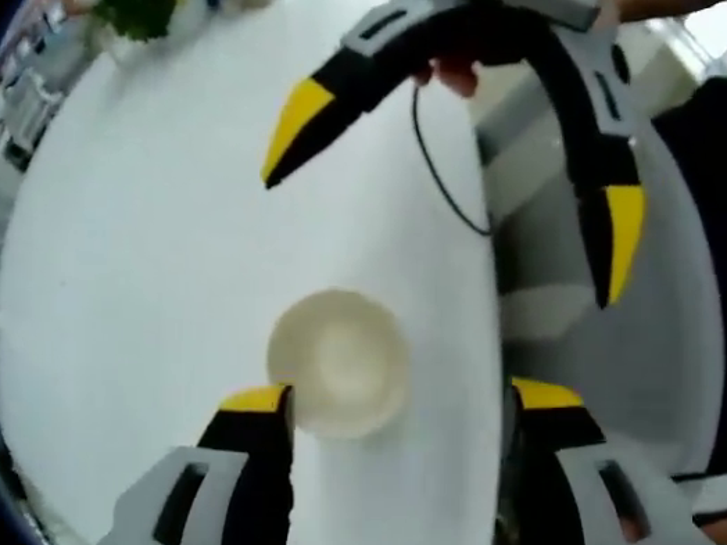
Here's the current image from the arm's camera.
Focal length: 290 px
<question>Is the spot at pixel (418,350) less than 400 mm away from where the picture was taken?
A. No B. Yes</question>
<answer>B</answer>
<question>Is the spot at pixel (379,361) less than 200 mm away from where the picture was taken?
A. Yes B. No</question>
<answer>A</answer>
<question>Is the spot at pixel (507,125) less than 100 mm away from where the picture was taken?
A. No B. Yes</question>
<answer>A</answer>
<question>Is the spot at pixel (294,244) less than 600 mm away from where the picture was taken?
A. No B. Yes</question>
<answer>B</answer>
<question>Is the spot at pixel (214,106) less than 150 mm away from where the picture was taken?
A. Yes B. No</question>
<answer>B</answer>
<question>Is the spot at pixel (283,319) less than 60 mm away from where the picture was taken?
A. Yes B. No</question>
<answer>B</answer>
